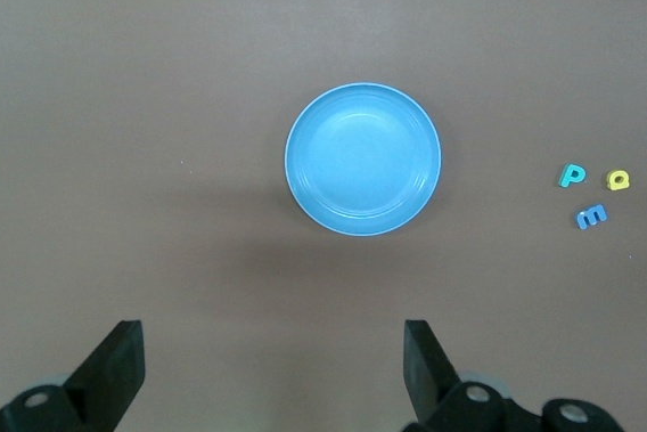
Measure the width of the blue plate seen at (x=363, y=149) from the image.

196 millimeters

